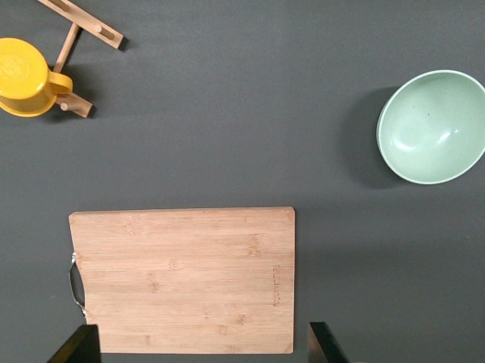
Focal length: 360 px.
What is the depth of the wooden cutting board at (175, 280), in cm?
55.5
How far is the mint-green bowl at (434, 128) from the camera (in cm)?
44.9
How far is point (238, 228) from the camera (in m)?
0.52
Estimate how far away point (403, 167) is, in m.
0.47
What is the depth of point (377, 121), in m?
0.48
